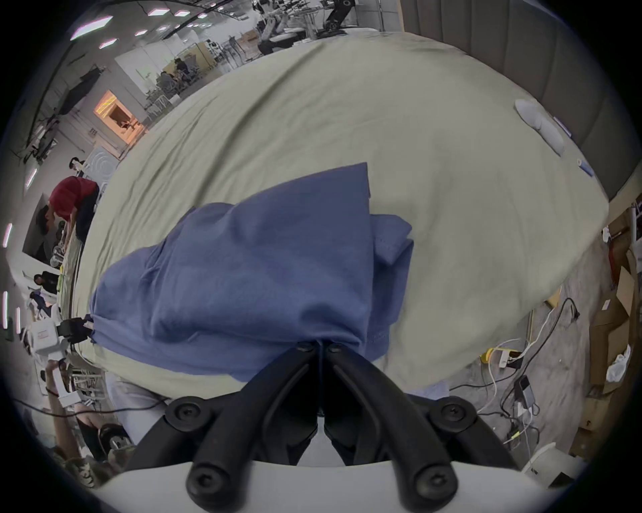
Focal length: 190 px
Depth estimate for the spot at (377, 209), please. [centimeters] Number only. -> 14.4
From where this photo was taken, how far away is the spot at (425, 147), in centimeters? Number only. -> 15.4
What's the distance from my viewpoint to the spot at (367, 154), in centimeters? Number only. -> 16.6
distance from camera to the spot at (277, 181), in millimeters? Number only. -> 178
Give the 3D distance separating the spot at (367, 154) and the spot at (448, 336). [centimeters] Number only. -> 17.1
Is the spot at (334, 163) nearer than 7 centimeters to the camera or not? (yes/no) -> No.
